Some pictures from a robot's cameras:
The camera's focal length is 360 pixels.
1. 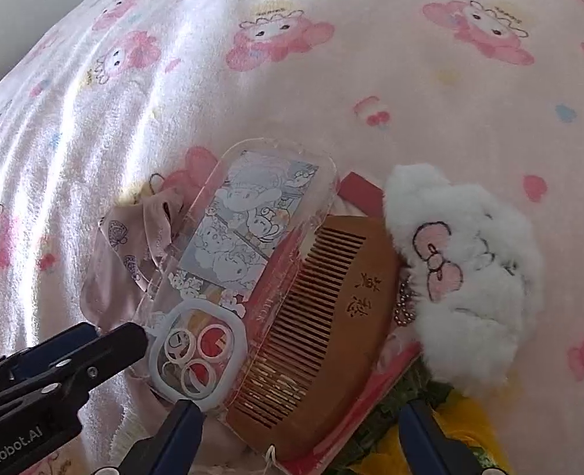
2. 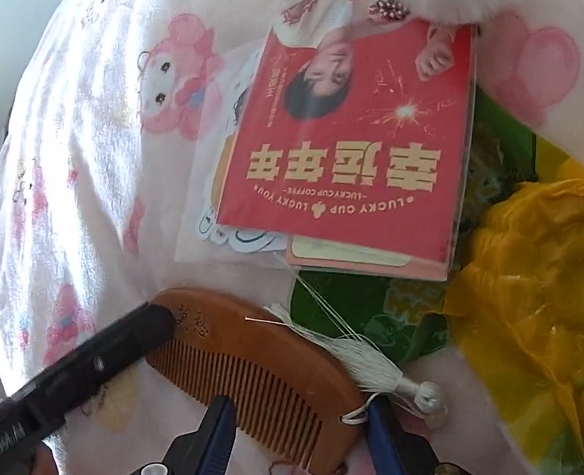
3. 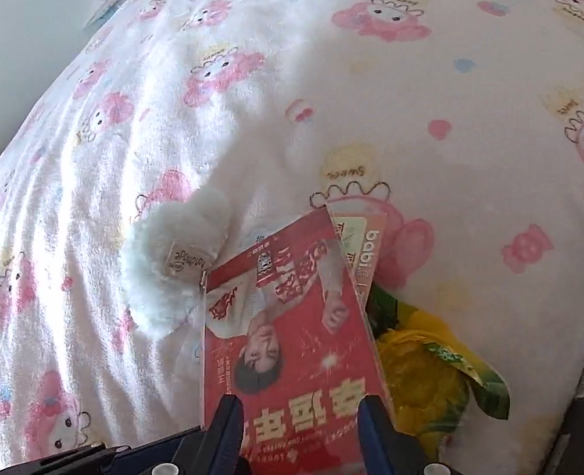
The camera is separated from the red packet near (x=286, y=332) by 160 millimetres.
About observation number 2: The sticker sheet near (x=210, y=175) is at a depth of 155 millimetres.
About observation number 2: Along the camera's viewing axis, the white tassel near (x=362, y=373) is 105 millimetres out.
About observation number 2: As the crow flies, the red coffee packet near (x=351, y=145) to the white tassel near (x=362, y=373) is 70 millimetres.
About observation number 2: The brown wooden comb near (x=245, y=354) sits 126 millimetres from the camera.
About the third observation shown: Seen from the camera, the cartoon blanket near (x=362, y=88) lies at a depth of 255 millimetres.
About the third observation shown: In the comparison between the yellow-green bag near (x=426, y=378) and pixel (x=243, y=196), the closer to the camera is the yellow-green bag near (x=426, y=378).
